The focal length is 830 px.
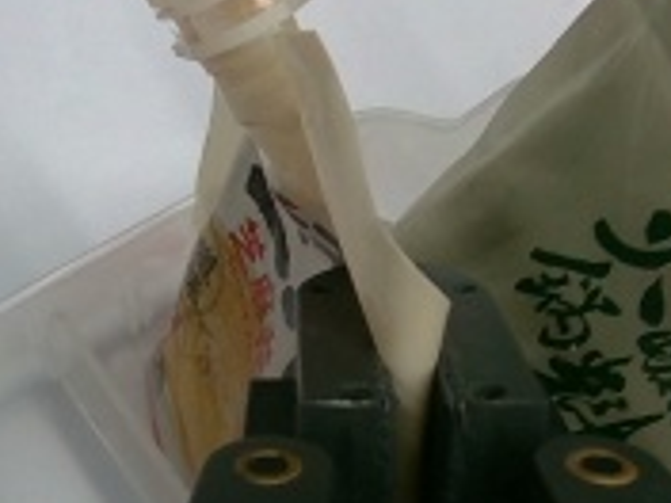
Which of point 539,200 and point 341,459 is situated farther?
point 539,200

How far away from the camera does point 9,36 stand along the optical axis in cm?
24.5

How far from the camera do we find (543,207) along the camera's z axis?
182mm

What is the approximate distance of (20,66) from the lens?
0.24m

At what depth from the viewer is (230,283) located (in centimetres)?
14.4

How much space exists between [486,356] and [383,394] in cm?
1.2

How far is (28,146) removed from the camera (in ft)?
0.78

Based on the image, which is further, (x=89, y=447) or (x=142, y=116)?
(x=142, y=116)

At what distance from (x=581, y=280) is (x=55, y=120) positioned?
0.510ft

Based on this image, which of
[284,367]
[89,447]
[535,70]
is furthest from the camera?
[89,447]

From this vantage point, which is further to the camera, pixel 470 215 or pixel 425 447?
pixel 470 215

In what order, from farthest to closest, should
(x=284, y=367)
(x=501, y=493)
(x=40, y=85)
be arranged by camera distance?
1. (x=40, y=85)
2. (x=284, y=367)
3. (x=501, y=493)

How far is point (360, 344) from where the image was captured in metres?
0.09

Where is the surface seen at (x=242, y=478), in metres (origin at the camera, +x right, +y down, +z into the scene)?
(-0.008, 0.019, 0.069)

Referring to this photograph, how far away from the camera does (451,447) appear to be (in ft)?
0.26

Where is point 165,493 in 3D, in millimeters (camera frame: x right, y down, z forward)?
(-46, 66, 222)

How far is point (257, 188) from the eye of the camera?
4.82 inches

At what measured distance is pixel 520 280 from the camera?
0.19 meters

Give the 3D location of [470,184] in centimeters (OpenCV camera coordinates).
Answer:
(3.1, -1.5, 19.1)

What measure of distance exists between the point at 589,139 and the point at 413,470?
0.10 metres

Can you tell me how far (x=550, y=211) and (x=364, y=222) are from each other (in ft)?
0.34
